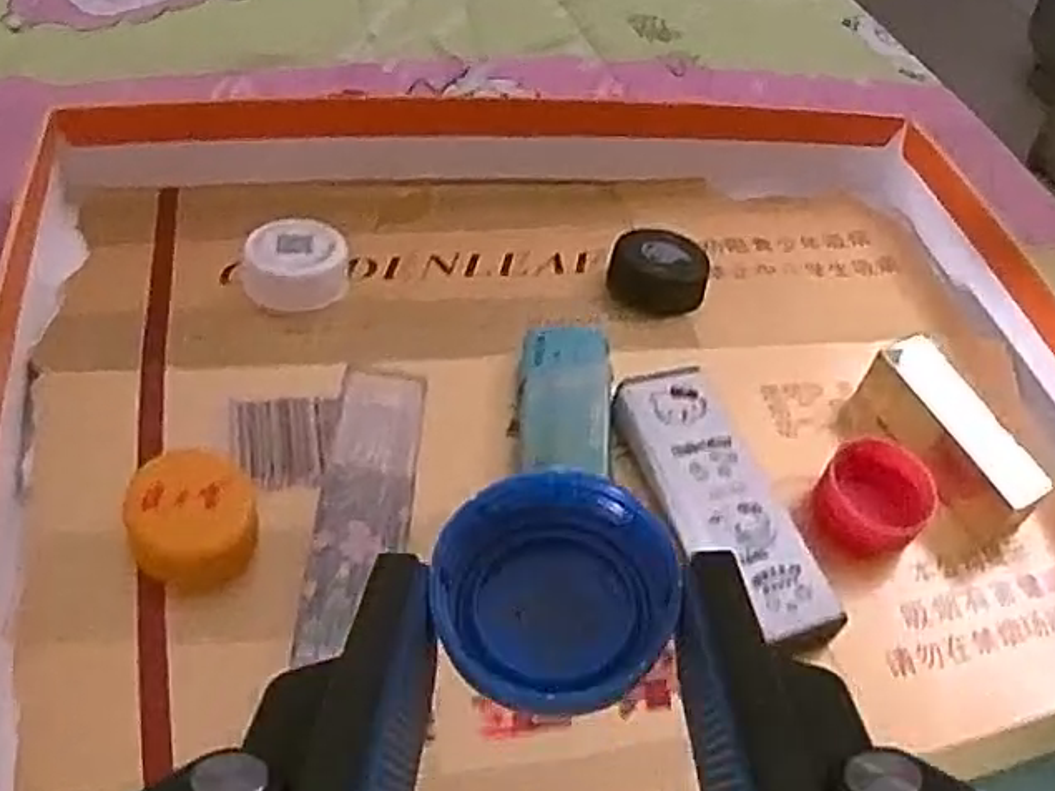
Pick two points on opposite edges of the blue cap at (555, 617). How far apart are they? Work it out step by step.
Actual size ~ 3.1 cm
Edge pixels: (555, 469), (555, 715)
Apparent size = 715 - 469 = 246 px
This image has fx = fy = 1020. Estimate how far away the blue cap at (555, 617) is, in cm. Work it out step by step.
Distance = focal length * actual size / apparent size = 1020 * 3.1 / 246 = 12.9 cm
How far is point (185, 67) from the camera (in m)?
0.37
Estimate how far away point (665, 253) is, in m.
0.30
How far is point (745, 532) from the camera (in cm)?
22.7
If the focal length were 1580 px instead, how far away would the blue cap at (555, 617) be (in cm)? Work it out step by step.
Distance = focal length * actual size / apparent size = 1580 * 3.1 / 246 = 19.9 cm
